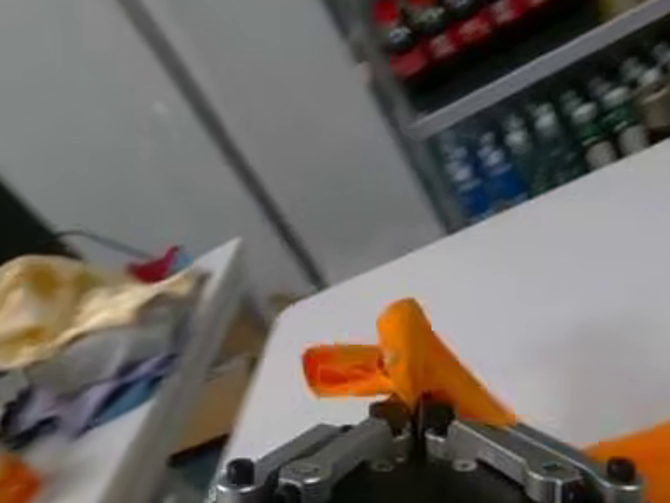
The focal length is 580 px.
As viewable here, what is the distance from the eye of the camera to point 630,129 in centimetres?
121.2

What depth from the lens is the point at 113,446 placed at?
675 mm

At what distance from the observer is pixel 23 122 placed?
2.018m

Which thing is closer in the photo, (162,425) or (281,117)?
(162,425)

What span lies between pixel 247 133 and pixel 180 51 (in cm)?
31.5

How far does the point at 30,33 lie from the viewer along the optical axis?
6.132 ft

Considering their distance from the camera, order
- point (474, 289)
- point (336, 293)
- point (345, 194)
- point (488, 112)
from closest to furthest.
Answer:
point (474, 289) → point (336, 293) → point (488, 112) → point (345, 194)

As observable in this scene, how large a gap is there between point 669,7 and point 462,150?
52.2cm

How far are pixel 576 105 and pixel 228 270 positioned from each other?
2.781ft

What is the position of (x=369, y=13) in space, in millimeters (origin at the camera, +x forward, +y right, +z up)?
(1285, 80, 527)

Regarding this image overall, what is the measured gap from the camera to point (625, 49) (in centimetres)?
131.2

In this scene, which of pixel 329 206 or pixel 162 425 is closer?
pixel 162 425

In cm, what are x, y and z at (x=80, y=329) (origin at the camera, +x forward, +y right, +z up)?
(77.2, -33.1, -10.3)

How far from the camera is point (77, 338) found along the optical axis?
766mm

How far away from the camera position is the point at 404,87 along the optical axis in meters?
1.266

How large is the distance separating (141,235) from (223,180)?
41.1cm

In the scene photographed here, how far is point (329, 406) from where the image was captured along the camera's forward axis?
0.507m
